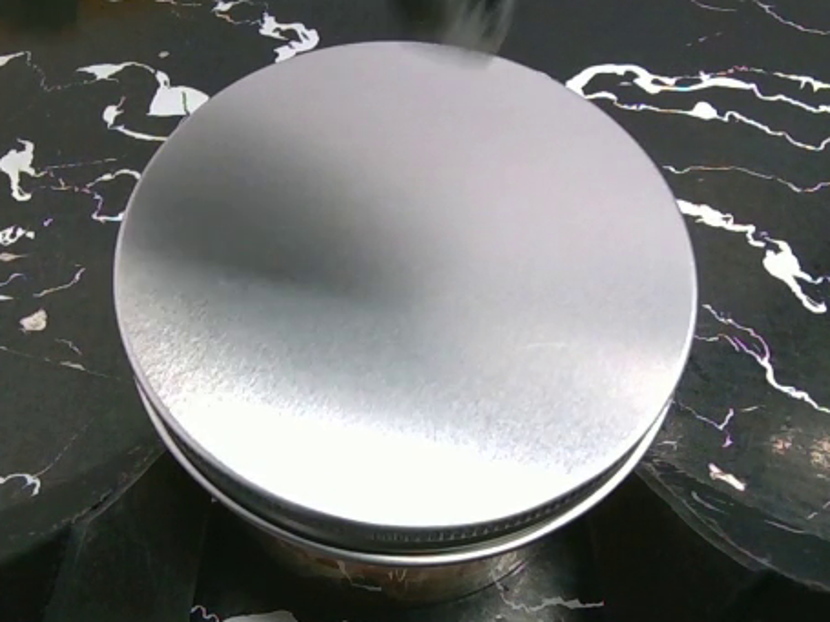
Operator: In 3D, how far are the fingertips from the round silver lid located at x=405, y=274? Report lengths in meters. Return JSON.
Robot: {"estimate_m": 0.060}
